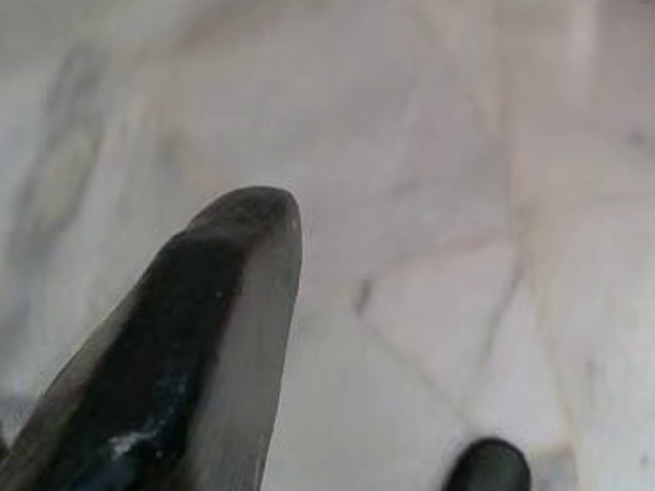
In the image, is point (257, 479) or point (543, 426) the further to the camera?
point (543, 426)

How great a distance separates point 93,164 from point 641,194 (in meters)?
0.589

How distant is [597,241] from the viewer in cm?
69.0

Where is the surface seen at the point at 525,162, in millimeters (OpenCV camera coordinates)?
(201, -84, 722)

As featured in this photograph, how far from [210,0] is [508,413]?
0.564 metres

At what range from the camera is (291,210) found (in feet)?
0.309

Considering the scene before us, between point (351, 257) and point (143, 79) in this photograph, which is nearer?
point (351, 257)

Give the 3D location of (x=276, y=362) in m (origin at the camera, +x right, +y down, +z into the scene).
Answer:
(-0.006, 0.014, 0.093)

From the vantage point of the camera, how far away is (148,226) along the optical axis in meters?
0.791

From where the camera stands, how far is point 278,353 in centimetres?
9.4

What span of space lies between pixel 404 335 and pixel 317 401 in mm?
101

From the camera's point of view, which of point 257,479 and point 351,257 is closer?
point 257,479

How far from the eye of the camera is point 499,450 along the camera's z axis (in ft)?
2.127

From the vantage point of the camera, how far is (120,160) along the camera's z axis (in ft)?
2.706

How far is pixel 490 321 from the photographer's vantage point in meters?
0.684

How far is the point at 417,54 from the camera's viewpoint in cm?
78.9

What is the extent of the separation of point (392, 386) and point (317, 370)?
72mm
